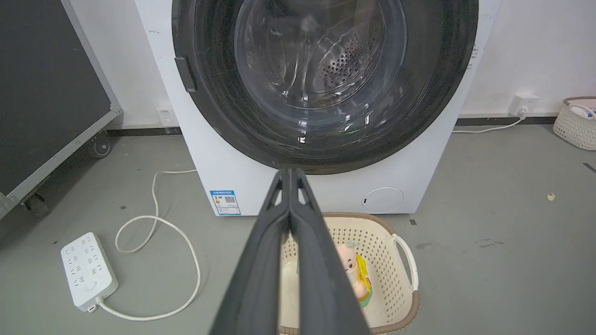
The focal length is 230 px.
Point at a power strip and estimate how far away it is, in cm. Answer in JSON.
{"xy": [90, 273], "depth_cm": 57.9}
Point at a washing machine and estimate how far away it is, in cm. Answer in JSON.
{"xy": [317, 85], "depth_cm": 48.1}
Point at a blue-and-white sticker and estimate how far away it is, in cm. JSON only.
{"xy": [224, 197], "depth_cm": 64.3}
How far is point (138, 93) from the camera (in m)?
1.044
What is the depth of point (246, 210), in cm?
67.7
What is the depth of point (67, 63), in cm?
82.2
